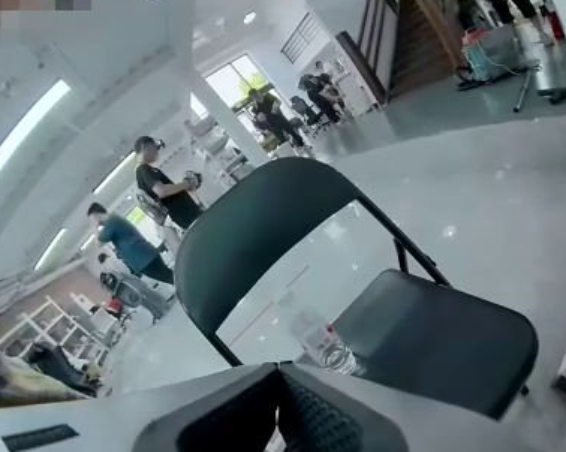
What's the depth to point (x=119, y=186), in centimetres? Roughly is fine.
395 centimetres
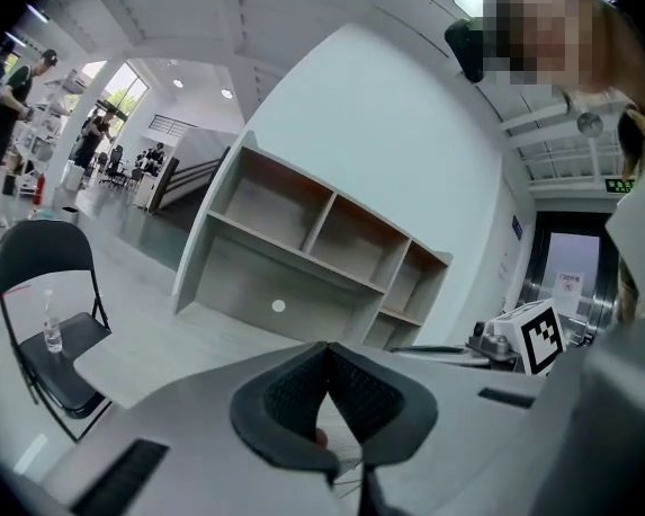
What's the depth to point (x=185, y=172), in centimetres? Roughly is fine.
326 centimetres
